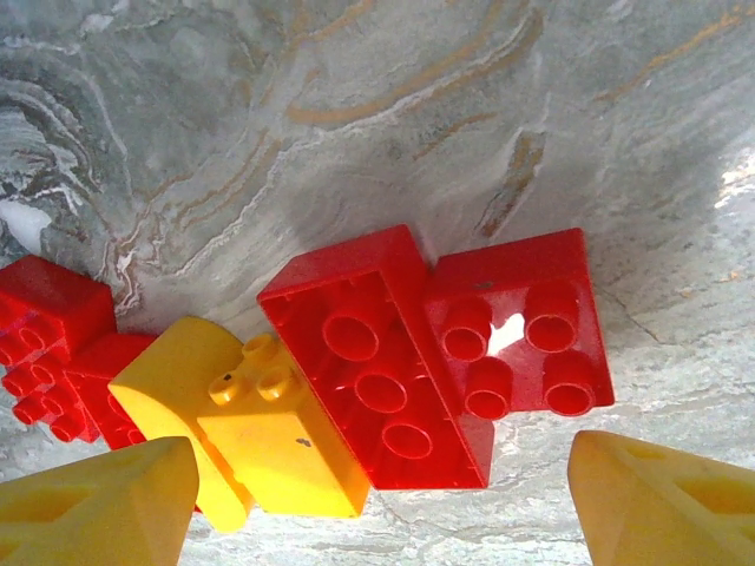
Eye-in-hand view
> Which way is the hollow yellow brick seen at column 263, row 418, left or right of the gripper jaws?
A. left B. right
A
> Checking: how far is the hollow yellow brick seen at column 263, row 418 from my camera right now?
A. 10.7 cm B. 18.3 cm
A
